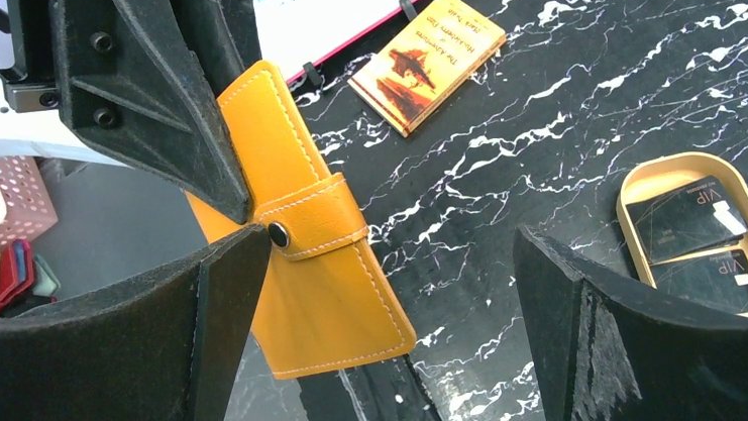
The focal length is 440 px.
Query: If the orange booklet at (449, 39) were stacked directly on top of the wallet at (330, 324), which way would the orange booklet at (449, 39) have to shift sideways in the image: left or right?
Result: Left.
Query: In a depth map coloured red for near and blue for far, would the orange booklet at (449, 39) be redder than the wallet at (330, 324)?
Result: No.
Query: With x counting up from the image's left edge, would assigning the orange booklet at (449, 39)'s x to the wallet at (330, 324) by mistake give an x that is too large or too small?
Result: Too large.
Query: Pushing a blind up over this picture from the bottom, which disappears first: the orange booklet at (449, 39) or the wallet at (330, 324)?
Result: The wallet.
